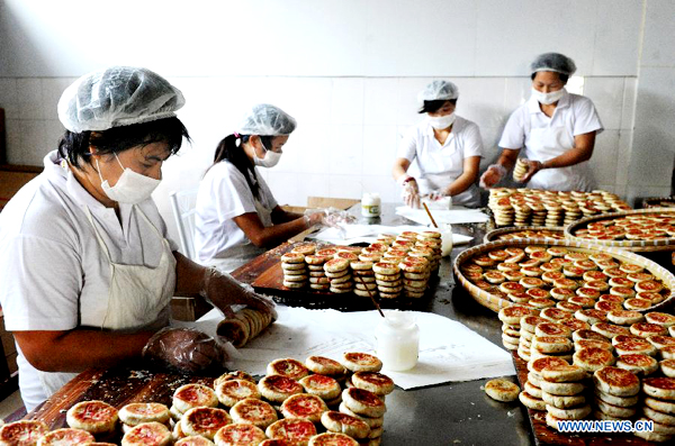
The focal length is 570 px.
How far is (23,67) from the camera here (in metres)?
6.40

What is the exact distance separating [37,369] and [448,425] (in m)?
1.35

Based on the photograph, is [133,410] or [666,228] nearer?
[133,410]

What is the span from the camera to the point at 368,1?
544cm

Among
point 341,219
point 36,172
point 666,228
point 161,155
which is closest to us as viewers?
point 161,155

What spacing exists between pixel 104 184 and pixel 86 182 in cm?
9

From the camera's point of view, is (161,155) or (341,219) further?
(341,219)

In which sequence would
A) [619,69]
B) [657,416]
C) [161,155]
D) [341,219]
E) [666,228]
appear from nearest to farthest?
[657,416]
[161,155]
[666,228]
[341,219]
[619,69]

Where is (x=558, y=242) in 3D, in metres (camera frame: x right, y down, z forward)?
(1.10, 0.10, 2.84)

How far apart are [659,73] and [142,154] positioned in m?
4.68

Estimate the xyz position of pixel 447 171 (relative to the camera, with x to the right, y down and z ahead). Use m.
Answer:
(1.00, -0.47, 5.18)

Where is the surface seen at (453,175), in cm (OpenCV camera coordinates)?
(106, -43, 520)

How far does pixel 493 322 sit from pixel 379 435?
3.10 feet

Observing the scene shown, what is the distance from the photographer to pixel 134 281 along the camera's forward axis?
7.10ft

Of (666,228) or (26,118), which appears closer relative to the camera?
(666,228)

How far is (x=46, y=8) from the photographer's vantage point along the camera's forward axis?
6250mm

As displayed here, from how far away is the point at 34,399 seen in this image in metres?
2.08

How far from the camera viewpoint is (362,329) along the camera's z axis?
2170 millimetres

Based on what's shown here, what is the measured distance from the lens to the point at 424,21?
17.5ft

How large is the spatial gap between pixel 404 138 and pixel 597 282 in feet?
10.5

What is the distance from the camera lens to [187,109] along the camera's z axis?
604 cm

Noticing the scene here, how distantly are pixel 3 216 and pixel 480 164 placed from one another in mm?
4346

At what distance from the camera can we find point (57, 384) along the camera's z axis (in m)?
2.03
